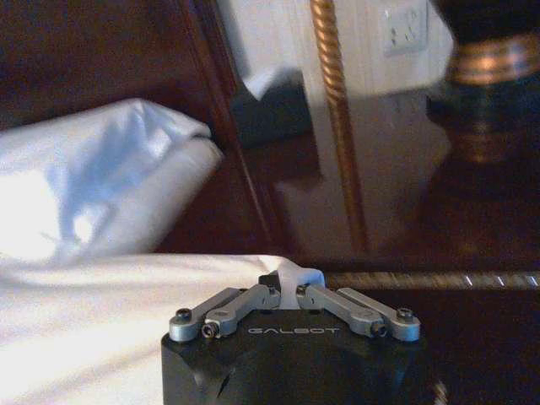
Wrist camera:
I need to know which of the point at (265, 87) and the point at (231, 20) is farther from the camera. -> The point at (231, 20)
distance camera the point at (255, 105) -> Around 58.7 cm
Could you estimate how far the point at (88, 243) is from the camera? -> Around 43.3 cm
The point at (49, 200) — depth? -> Around 43.6 cm
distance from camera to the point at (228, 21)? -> Around 69.8 cm
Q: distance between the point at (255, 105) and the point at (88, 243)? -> Around 34.9 cm
